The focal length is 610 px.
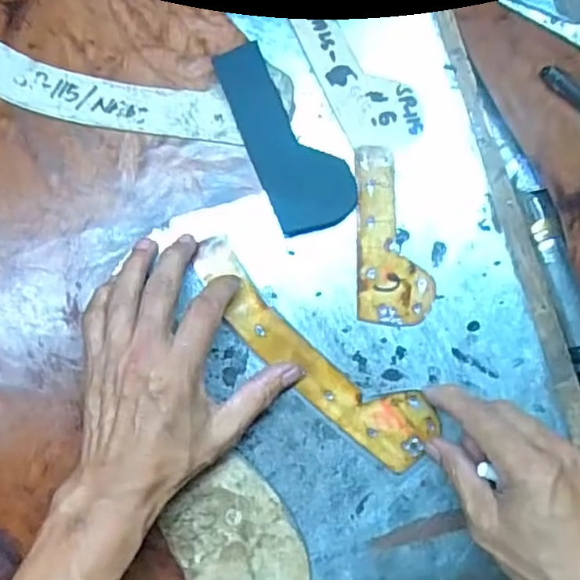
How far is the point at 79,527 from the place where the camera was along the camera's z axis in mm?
331

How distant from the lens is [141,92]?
0.401m

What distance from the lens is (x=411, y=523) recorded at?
0.391 meters

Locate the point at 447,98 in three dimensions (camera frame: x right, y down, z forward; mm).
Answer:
(107, -129, 410)

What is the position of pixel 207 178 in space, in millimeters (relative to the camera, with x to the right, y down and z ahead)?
(-55, -74, 401)

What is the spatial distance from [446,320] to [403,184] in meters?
0.095

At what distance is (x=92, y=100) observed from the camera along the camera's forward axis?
39.8cm

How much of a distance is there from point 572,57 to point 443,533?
343mm

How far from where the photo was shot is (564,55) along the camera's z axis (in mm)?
438

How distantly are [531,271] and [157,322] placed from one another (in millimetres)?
245

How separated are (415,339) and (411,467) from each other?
82 mm

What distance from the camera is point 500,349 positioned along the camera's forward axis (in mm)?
399

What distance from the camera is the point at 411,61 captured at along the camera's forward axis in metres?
0.411

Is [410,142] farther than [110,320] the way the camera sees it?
Yes

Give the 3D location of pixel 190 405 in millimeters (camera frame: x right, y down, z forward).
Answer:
(-57, 66, 349)

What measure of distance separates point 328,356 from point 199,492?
120 millimetres

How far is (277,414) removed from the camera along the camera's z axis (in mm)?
396

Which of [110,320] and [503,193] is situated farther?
[503,193]

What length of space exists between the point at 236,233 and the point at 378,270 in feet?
0.320

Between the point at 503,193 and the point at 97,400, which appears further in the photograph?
the point at 503,193

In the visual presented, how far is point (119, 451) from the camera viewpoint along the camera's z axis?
13.64 inches
